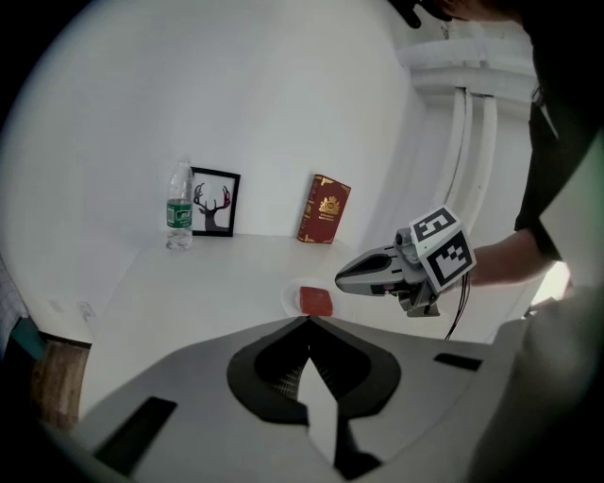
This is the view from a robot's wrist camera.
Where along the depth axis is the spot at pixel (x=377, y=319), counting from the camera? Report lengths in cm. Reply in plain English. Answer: The z-distance from the camera to the spot at pixel (x=377, y=319) is 28.4cm.
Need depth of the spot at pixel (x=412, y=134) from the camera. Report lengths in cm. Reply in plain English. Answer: The distance between the lens and the spot at pixel (x=412, y=134) is 70.7cm.
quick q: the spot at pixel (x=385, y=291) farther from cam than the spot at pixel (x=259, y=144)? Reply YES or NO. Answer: NO.
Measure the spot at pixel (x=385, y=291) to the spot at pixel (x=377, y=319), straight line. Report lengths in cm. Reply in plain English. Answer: The distance of the spot at pixel (x=385, y=291) from the spot at pixel (x=377, y=319) is about 16.8cm.
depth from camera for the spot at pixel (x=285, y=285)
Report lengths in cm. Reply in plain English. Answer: The distance from the camera to the spot at pixel (x=285, y=285) is 30.2cm.
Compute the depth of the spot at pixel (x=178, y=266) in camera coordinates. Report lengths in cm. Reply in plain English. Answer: The distance from the camera to the spot at pixel (x=178, y=266) is 25.5cm.
